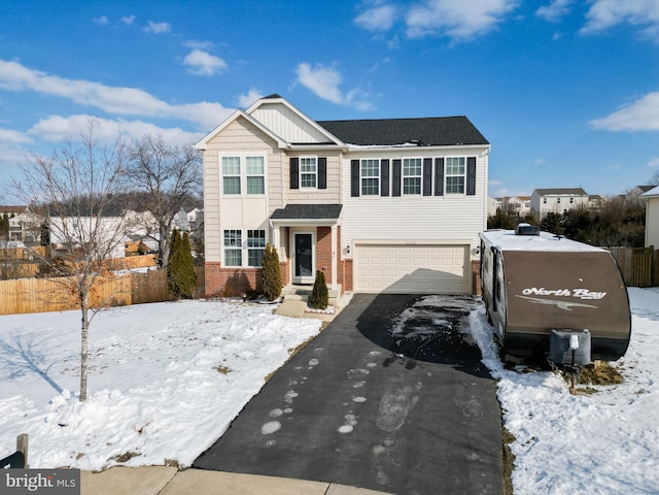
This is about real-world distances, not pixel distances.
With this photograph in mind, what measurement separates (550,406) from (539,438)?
1.11 metres

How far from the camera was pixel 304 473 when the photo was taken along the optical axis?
5.11m

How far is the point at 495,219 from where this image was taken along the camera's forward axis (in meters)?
29.9

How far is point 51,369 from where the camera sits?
876cm

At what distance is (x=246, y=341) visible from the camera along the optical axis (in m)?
10.5

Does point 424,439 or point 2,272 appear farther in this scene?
point 2,272

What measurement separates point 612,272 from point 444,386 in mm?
3879

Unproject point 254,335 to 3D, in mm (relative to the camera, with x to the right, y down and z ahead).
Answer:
(-2022, 2384, 10969)

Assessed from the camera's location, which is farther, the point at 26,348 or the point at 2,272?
the point at 2,272

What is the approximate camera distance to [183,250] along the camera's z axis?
54.0 ft

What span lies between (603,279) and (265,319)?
29.0ft

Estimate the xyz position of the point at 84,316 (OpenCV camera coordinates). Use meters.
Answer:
(-4.23, 1.18, 7.01)

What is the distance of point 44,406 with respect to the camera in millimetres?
6738

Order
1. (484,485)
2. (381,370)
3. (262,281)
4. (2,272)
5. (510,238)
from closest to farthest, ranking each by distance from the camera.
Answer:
(484,485) → (381,370) → (510,238) → (262,281) → (2,272)

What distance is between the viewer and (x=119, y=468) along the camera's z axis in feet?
17.0

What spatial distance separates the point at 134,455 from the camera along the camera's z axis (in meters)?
5.48

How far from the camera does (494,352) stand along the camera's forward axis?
9.48m

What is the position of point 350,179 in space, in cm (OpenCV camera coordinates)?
(91, -292, 1753)

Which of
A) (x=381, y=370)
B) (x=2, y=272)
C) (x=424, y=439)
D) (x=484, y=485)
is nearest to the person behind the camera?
(x=484, y=485)

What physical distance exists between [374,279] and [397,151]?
222 inches

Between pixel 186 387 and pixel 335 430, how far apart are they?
304cm

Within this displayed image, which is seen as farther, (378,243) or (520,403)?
(378,243)

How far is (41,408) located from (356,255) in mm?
12932
